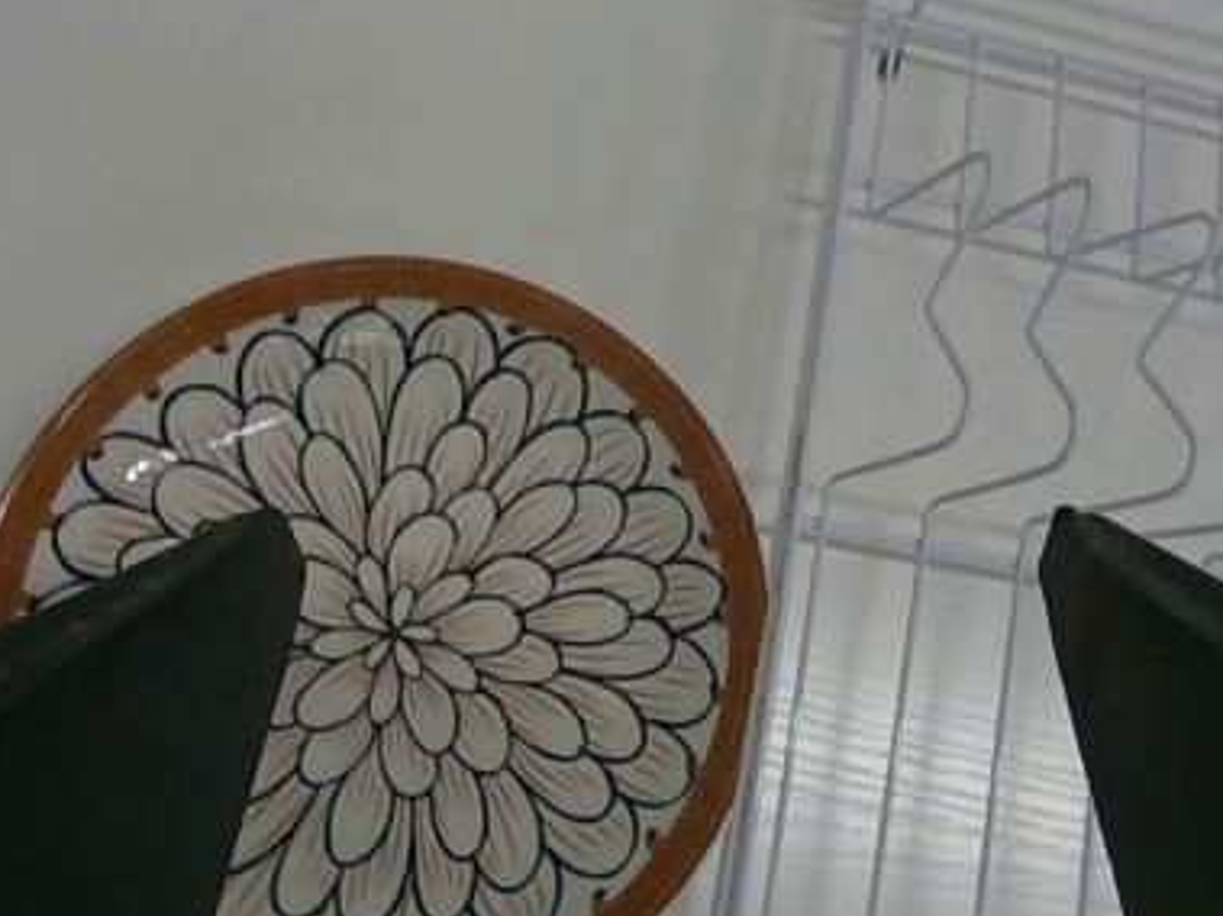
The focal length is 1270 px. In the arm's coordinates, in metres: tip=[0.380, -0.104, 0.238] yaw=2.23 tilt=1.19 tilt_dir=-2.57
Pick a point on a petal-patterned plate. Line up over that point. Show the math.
Petal-patterned plate: pixel (495, 785)
Spot straight below the gripper: (526, 691)
Error right in the image ≈ -0.008 m
Error up in the image ≈ -0.024 m
Image right, in the arm's axes = (cos(yaw), sin(yaw)) = (cos(2.23), sin(2.23)) = (-0.612, 0.790)
Image up, in the arm's axes = (-sin(yaw), cos(yaw)) = (-0.790, -0.612)
Move = error right × image right + error up × image up = -0.008 × (-0.612, 0.790) + (-0.024) × (-0.790, -0.612) = (0.024, 0.008) m
Goal = tip + move = (0.380, -0.104) + (0.024, 0.008) = (0.404, -0.096) m
Distance to move = √(0.024² + 0.008²) = 0.025 m
Lined up before the move (within 0.02 m)? 0.025 ≥ 0.02, so no
